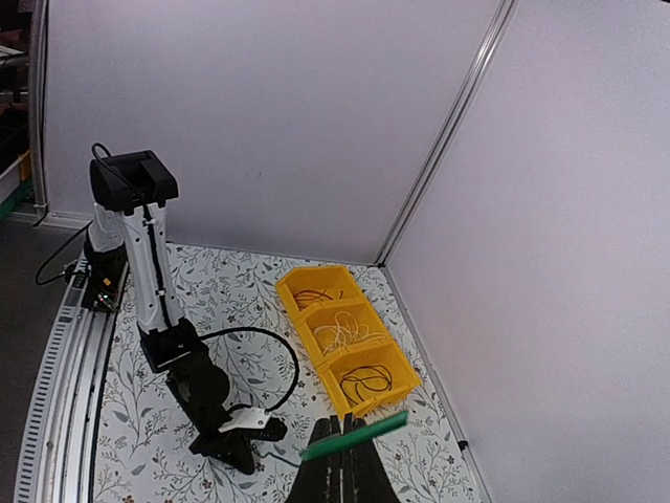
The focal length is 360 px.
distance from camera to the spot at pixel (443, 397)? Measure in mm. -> 769 millimetres
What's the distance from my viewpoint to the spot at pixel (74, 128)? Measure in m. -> 0.660 metres
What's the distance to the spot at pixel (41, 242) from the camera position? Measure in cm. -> 67.3 centimetres
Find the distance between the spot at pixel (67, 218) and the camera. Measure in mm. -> 766 millimetres
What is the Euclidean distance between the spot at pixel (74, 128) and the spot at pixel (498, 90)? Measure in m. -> 1.016 metres
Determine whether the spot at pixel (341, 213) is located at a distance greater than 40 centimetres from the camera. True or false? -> True
